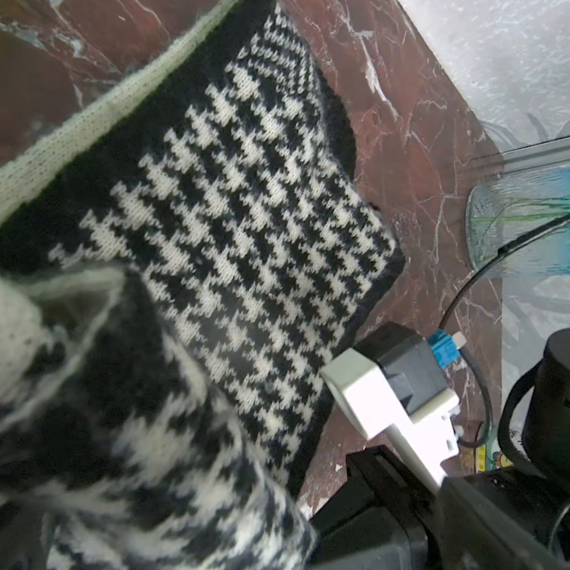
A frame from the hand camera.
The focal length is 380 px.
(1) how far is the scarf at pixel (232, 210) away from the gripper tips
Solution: ~13.8 cm.
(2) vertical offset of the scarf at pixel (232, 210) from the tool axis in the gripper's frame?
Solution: Up by 2.9 cm.
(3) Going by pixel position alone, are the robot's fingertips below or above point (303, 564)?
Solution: Above.
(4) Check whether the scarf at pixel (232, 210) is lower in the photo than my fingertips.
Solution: No.
